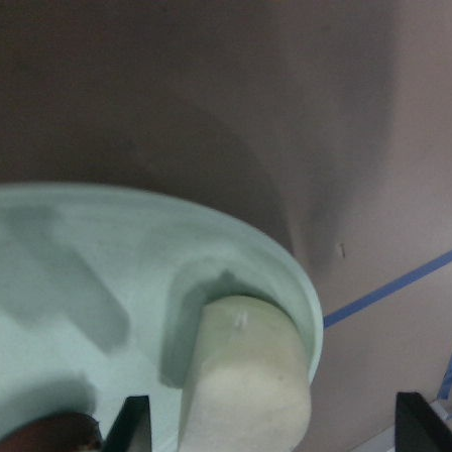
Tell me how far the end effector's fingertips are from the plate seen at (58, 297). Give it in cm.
roughly 8.1 cm
